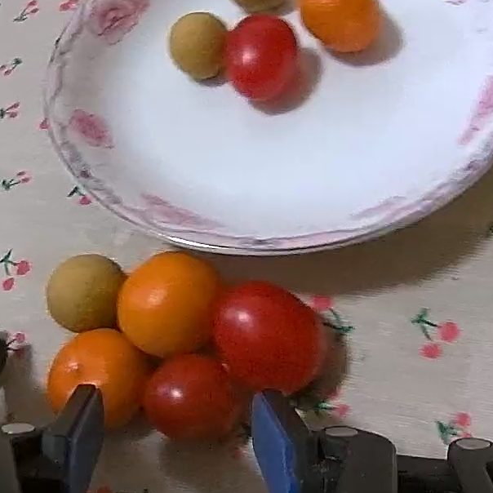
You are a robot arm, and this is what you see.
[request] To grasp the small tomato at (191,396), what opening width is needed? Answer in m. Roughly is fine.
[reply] The small tomato at (191,396) is roughly 0.03 m across.
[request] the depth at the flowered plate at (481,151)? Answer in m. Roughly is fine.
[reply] The range from the camera to the flowered plate at (481,151) is 0.17 m.
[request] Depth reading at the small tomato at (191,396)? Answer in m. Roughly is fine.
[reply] Relative to the camera, the small tomato at (191,396) sits at a depth of 0.18 m.
